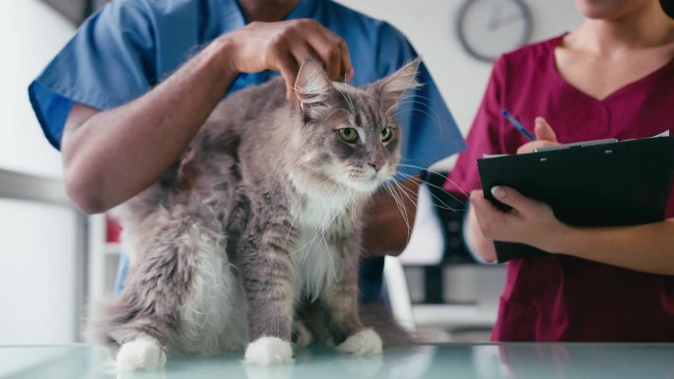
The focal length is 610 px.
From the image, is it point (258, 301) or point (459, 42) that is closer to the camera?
point (258, 301)

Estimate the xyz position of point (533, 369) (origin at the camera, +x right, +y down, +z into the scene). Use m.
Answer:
(0.26, 0.24, 0.83)

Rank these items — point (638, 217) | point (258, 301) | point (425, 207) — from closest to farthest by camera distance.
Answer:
point (258, 301), point (638, 217), point (425, 207)

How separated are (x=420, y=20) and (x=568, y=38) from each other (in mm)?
2289

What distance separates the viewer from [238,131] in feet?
3.31

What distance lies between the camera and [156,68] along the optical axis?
3.83 ft

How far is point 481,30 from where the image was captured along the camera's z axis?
146 inches

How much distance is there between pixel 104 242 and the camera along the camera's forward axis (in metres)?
3.32

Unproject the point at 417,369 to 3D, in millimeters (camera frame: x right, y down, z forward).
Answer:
(109, 244, 831)

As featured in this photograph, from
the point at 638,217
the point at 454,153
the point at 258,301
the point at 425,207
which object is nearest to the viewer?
the point at 258,301

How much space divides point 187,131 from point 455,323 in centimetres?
264

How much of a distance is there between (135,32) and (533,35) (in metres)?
3.05

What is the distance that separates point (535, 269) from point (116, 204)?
90 cm

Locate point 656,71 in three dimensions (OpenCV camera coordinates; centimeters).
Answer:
(70, -26, 134)

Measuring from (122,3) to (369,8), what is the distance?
2731 mm

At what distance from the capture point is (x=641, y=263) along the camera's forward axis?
3.84 feet

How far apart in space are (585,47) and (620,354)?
80cm

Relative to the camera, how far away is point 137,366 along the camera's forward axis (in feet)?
2.64

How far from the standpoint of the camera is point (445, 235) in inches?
133

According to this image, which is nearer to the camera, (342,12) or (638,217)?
(638,217)

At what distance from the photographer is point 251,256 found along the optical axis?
3.02 feet

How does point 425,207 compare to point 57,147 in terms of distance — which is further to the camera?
point 425,207

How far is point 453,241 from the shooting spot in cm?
338
